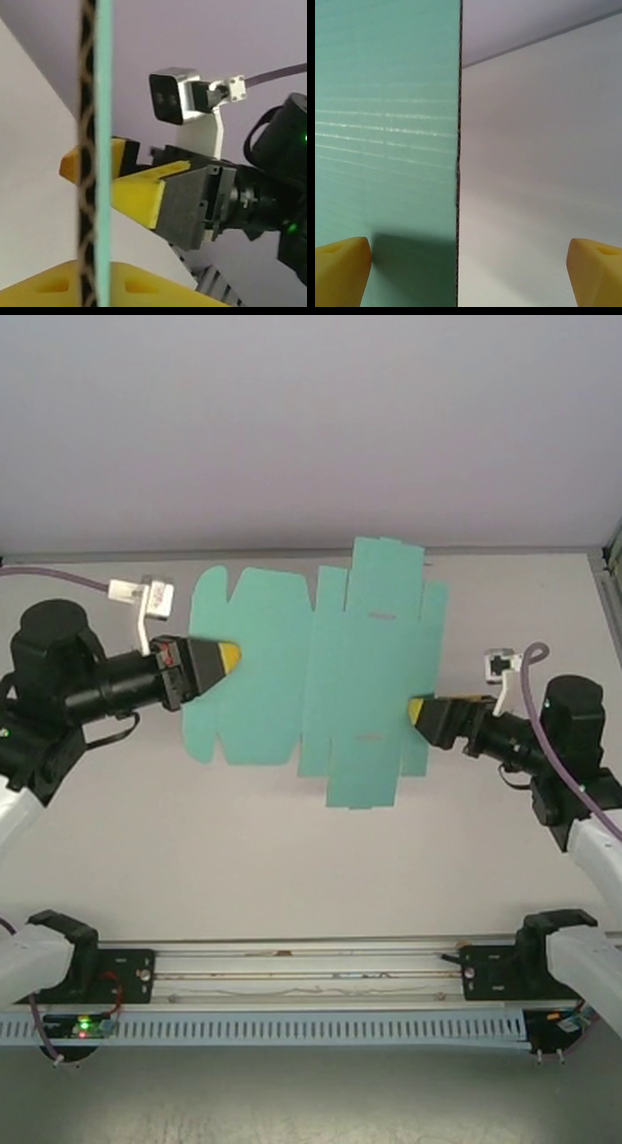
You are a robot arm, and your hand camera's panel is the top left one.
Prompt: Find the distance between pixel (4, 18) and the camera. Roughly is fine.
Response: 34 in.

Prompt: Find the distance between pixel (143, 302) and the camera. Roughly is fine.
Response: 3 in.

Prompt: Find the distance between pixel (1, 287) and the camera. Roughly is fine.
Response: 20 in.

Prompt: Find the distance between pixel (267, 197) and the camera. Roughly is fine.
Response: 15 in.

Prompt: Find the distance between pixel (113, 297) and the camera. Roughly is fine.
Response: 3 in.

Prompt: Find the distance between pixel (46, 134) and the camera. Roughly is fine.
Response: 28 in.

